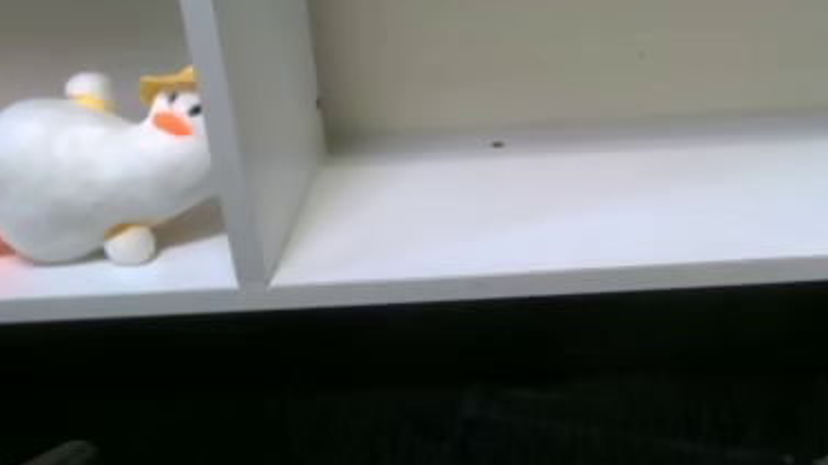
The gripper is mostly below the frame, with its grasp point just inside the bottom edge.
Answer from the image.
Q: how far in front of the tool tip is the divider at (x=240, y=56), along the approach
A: 21.7 centimetres.
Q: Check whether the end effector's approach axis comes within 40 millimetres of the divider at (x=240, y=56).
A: No.
